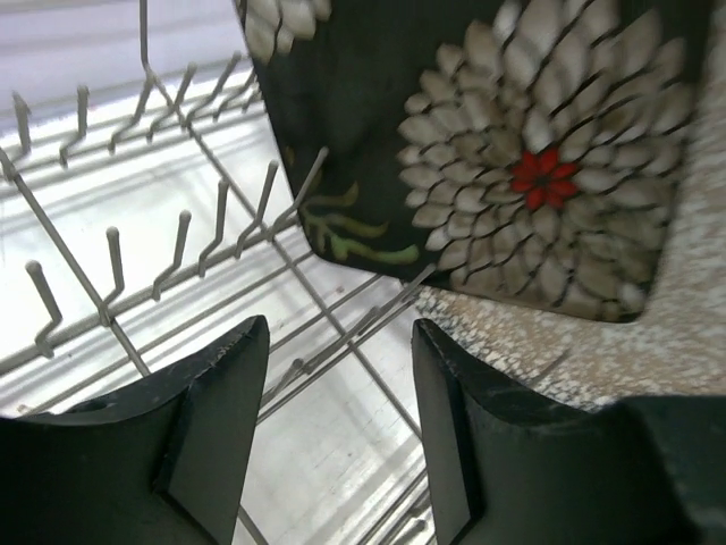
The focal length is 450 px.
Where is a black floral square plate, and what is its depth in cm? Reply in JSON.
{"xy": [505, 139], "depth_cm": 19.7}
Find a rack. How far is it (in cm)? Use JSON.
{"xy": [177, 110], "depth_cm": 34.3}
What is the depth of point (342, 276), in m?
0.338
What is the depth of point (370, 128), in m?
0.226
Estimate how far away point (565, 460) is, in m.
0.044
